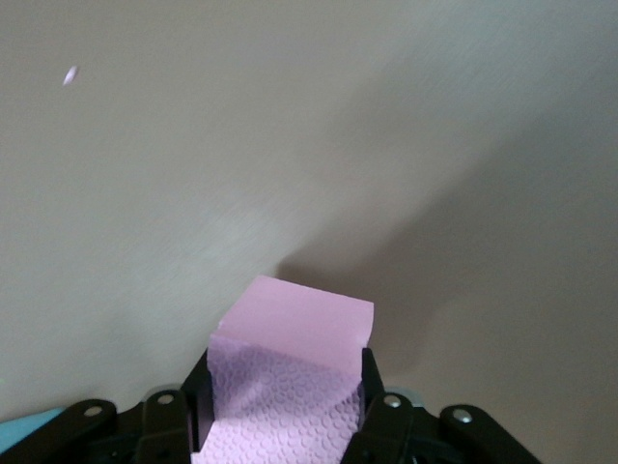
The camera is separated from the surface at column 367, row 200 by 196 mm.
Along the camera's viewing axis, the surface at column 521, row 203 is 188 mm out.
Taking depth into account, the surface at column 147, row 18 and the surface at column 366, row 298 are 187 mm apart.
